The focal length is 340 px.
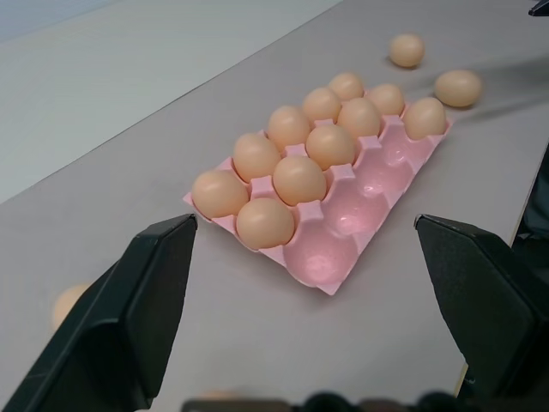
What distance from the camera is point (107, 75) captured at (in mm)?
421

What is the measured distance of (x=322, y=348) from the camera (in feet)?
0.670

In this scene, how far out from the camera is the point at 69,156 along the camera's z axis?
1.056 ft

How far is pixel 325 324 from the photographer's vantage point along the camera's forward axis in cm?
21.5

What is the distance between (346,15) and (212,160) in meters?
0.392

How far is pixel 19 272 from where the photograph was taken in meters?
0.241

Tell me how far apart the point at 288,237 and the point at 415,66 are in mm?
332

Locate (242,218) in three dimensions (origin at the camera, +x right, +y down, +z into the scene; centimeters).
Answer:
(-2.1, 0.7, 22.4)

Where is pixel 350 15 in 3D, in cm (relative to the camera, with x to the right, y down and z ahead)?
(12.3, -31.4, 54.5)

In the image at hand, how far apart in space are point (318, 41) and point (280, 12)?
0.114 metres

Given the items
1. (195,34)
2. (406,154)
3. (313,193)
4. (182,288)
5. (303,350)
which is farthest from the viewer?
(195,34)

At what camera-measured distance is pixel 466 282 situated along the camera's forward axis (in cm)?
7.9

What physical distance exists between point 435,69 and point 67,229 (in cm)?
44.3

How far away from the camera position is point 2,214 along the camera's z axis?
27.7 centimetres

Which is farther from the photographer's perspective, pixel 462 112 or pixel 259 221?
pixel 462 112

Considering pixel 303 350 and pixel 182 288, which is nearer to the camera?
pixel 182 288

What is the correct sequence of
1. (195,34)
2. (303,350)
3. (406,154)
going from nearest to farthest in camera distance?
(303,350)
(406,154)
(195,34)

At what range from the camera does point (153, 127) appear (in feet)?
1.153

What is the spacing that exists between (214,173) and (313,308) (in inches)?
4.66

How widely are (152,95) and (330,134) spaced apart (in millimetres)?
233

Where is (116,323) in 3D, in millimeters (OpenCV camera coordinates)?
(-27, 20, 58)

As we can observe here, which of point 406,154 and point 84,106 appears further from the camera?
point 84,106

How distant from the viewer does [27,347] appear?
0.674 feet
